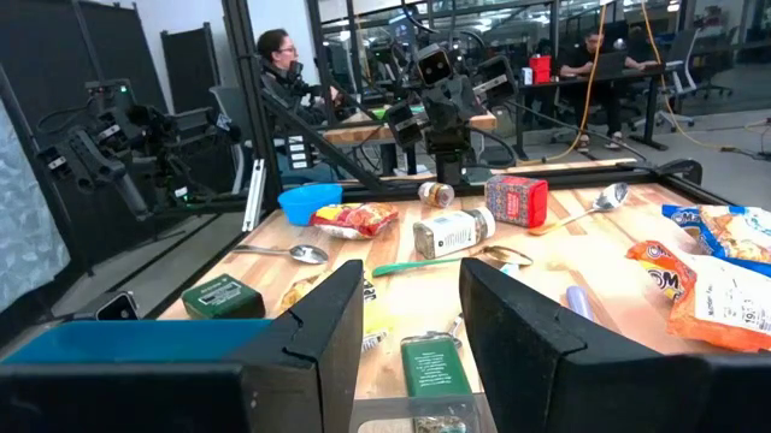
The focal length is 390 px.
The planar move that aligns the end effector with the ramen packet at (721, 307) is 24.4cm to the right and 11.4cm down.
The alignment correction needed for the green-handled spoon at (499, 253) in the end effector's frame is 13.2cm to the right and 16.1cm down.
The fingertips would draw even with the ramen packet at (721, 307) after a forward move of 15.4cm.
